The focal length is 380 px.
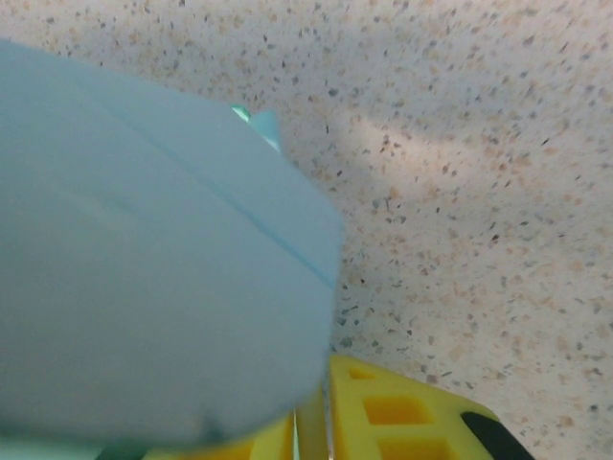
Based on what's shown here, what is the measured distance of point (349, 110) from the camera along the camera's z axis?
138 mm

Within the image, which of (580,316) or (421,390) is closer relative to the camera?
(421,390)

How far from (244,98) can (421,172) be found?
7.2 cm

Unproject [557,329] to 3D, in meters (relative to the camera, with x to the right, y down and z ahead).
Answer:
(0.079, 0.030, 0.117)

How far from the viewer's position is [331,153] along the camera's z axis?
13.6 centimetres

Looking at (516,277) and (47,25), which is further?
(47,25)

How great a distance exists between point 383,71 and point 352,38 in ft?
0.06

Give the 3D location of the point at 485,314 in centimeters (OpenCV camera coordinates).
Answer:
(5.7, 2.6, 12.0)

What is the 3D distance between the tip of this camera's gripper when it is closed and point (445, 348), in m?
0.05

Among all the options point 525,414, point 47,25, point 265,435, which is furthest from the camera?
point 47,25

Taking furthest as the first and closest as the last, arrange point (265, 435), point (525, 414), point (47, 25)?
point (47, 25)
point (525, 414)
point (265, 435)

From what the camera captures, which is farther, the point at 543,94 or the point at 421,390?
the point at 543,94

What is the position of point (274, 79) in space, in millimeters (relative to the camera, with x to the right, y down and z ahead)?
(-13, -59, 143)

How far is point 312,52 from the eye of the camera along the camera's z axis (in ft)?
0.47

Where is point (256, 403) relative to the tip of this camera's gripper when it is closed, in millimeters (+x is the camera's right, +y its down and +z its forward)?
(-12, -1, -19)

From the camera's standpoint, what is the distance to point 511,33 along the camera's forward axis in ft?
0.44

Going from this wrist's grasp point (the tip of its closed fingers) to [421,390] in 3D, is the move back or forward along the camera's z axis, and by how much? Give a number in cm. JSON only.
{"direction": "back", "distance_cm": 2.2}

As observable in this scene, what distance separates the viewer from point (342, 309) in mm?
126

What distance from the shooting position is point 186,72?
0.488 feet

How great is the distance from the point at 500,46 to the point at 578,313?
9.6cm

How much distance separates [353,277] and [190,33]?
0.12 meters

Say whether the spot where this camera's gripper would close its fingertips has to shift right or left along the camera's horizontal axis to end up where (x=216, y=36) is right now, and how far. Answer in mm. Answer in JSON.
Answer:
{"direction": "left", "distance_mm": 38}

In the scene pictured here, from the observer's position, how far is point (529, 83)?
0.430 feet

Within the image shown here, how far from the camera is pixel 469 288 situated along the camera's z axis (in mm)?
122

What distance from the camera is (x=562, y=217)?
122 mm

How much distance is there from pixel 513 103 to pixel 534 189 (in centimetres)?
3.1

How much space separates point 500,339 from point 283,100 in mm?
112
